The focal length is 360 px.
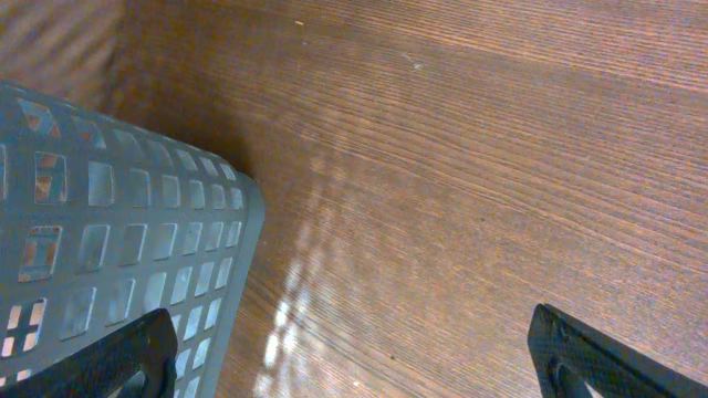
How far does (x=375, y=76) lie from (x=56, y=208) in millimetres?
239

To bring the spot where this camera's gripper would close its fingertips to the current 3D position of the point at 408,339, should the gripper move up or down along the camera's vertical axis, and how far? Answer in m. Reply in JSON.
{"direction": "down", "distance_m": 0.077}

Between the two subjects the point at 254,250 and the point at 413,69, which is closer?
the point at 413,69

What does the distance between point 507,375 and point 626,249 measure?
117 millimetres

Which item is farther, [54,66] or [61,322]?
[54,66]

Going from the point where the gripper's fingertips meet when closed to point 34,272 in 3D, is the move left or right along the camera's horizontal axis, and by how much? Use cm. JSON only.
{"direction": "left", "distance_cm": 14.1}

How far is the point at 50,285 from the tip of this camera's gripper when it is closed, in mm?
158

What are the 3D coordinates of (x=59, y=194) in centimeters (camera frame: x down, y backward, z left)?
(-0.3, -16.1, 13.4)

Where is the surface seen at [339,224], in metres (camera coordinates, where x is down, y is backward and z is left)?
(0.022, -0.315, 0.014)

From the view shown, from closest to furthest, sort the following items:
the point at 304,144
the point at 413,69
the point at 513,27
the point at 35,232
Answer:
the point at 35,232 → the point at 513,27 → the point at 413,69 → the point at 304,144

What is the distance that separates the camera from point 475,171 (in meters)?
0.270

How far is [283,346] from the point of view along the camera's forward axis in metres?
0.331

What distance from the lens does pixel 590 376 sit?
72 millimetres

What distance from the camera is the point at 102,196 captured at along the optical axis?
0.180 meters

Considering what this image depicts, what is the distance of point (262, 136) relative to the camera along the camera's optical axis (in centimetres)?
35.5

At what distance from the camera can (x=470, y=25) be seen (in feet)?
0.912

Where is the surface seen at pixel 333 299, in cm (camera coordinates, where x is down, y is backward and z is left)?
(8.6, -31.3, 1.9)

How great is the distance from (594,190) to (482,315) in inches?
4.54

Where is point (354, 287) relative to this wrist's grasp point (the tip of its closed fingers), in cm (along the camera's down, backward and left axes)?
(4.1, -21.0, 0.0)

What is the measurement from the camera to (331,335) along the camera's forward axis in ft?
1.024

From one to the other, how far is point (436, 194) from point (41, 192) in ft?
0.776

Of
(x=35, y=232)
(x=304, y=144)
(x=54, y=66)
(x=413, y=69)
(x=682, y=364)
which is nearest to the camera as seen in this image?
(x=35, y=232)

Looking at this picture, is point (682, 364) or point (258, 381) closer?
point (682, 364)

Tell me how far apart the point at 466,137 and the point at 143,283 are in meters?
0.243

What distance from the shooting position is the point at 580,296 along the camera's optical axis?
0.237m

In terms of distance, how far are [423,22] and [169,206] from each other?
239mm

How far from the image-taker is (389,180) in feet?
0.978
